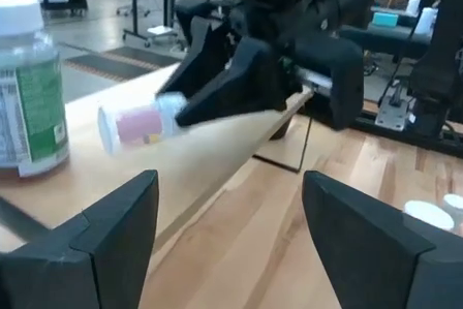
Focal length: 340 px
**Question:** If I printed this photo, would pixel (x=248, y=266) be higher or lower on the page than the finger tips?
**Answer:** Lower.

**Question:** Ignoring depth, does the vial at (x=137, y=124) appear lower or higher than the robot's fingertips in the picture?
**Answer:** Higher.

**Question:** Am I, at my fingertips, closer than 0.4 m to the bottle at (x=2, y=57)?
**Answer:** Yes.

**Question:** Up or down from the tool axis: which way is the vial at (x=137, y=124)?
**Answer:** Down.

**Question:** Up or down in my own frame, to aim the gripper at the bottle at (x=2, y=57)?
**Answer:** Up.

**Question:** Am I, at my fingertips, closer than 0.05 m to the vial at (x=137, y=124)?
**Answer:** No.

